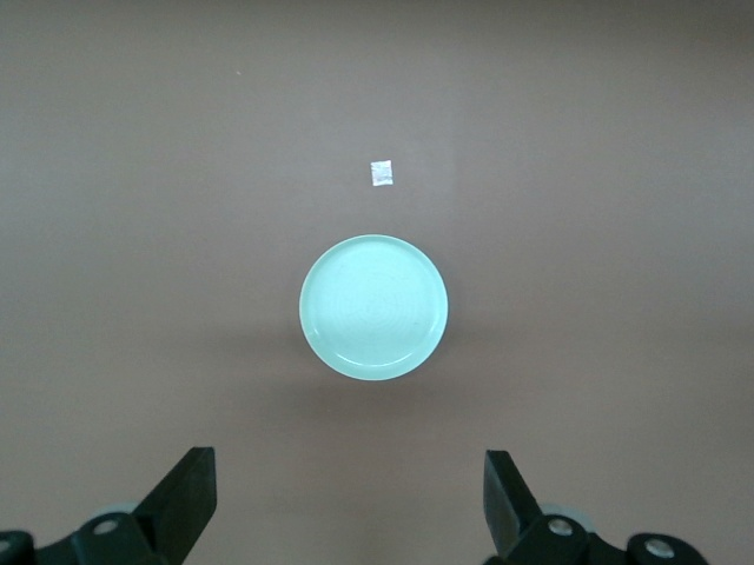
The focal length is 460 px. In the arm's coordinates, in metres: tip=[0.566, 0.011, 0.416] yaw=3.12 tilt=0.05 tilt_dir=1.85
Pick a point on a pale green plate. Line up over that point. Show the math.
Pale green plate: at (372, 306)
Spot straight below the gripper: (367, 290)
Error right in the picture ≈ 0.006 m
Error up in the picture ≈ -0.022 m
Picture right, in the arm's axes = (cos(yaw), sin(yaw)) = (cos(3.12), sin(3.12)) = (-1.000, 0.022)
Picture up, in the arm's axes = (-sin(yaw), cos(yaw)) = (-0.022, -1.000)
Move = error right × picture right + error up × picture up = 0.006 × (-1.000, 0.022) + (-0.022) × (-0.022, -1.000) = (-0.006, 0.022) m
New position = tip + move = (0.566, 0.011) + (-0.006, 0.022) = (0.560, 0.033) m
Length of the move = √((-0.006)² + 0.022²) = 0.023 m
Lined up before moving (within 0.02 m)? 0.023 ≥ 0.02, so no
